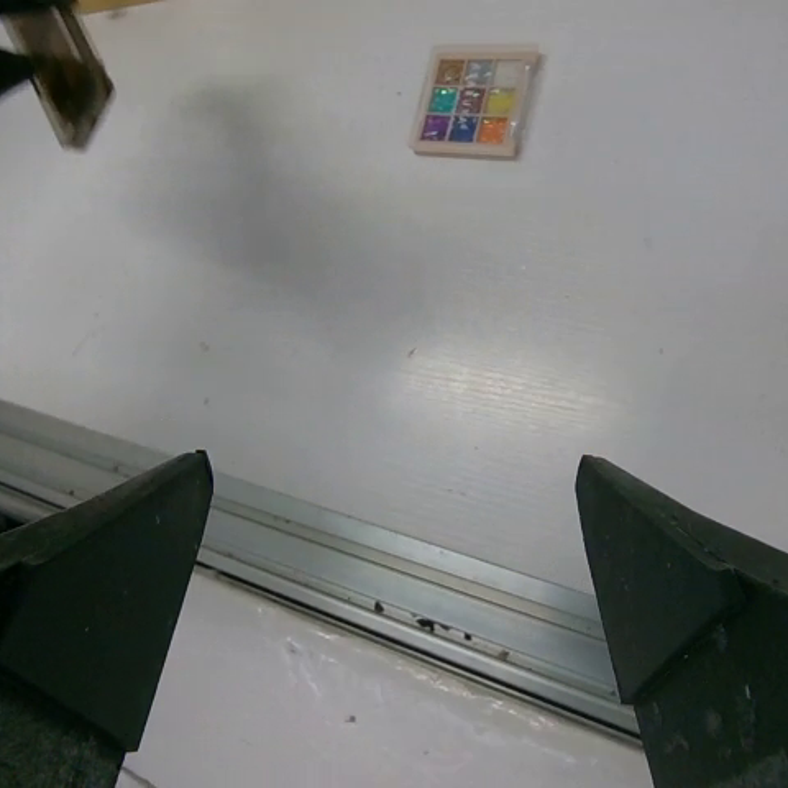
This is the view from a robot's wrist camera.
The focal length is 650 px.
Only counting the approach direction, the multicolour palette is forward of the fingertip plane by 31.7 centimetres.
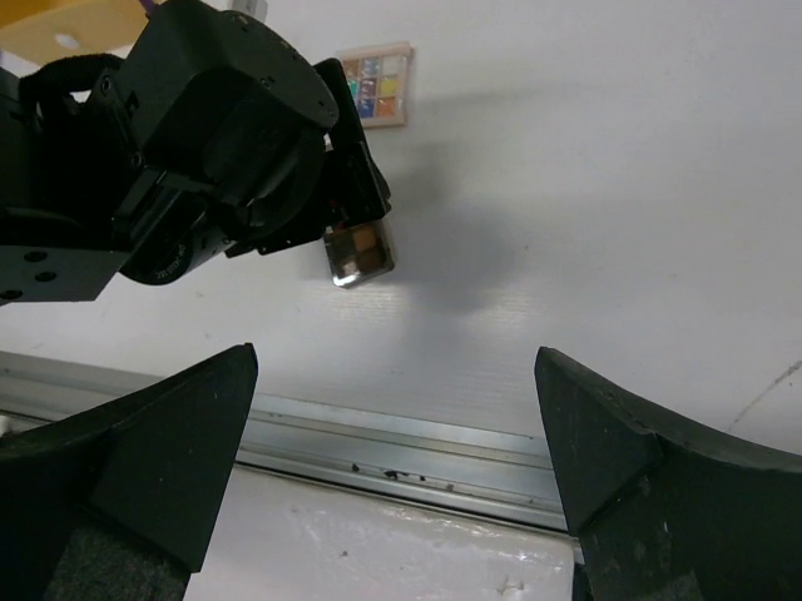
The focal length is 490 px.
Only counting the approach direction, the multicolour palette is forward of the fingertip plane by 34.1 centimetres.
